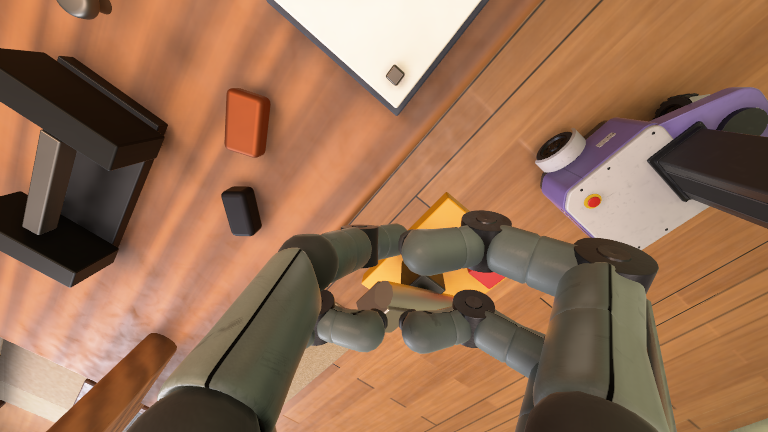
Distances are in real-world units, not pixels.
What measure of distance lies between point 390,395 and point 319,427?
25.62 inches

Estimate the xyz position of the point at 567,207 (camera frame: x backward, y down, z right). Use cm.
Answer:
(-82.3, -2.6, 55.6)

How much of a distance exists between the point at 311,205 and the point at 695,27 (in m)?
1.257

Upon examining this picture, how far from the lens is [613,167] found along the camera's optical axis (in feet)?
2.499

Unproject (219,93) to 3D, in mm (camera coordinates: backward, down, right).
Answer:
(-270, -122, -163)

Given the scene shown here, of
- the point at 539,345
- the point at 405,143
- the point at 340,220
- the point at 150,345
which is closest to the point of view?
the point at 539,345

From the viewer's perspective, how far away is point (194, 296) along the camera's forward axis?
391 mm

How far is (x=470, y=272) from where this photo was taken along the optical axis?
295 millimetres

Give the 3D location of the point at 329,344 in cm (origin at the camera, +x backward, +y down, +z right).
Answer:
(-151.2, 71.5, -30.3)

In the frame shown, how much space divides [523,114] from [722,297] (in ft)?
4.119

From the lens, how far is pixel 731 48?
2.709 feet

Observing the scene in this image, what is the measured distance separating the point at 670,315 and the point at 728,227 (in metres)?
0.461

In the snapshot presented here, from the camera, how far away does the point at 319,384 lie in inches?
66.61

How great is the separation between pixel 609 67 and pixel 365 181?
1037 millimetres

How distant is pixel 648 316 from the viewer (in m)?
0.062

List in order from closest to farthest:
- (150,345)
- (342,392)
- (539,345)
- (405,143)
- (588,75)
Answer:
(539,345) < (405,143) < (150,345) < (588,75) < (342,392)

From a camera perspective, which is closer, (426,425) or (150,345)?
(150,345)

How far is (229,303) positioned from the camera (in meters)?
0.392

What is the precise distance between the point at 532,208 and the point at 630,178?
34.6 cm

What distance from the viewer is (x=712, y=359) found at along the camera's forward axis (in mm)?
1350

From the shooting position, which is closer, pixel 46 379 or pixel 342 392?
pixel 342 392

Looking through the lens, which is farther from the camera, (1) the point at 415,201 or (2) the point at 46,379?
(2) the point at 46,379

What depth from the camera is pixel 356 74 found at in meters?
0.236
